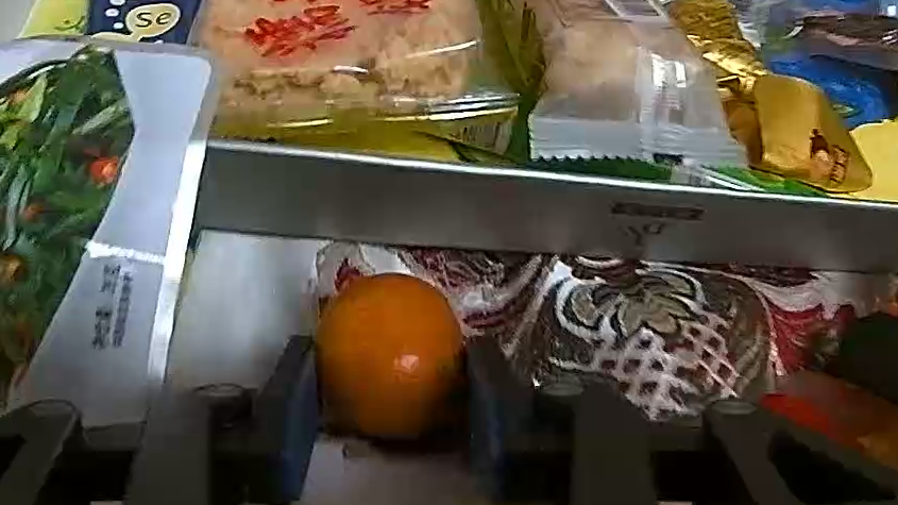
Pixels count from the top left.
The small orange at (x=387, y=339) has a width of 1.0 inches.
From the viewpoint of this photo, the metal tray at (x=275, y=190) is 6.9 inches away.
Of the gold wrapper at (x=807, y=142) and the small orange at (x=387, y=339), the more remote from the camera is the gold wrapper.
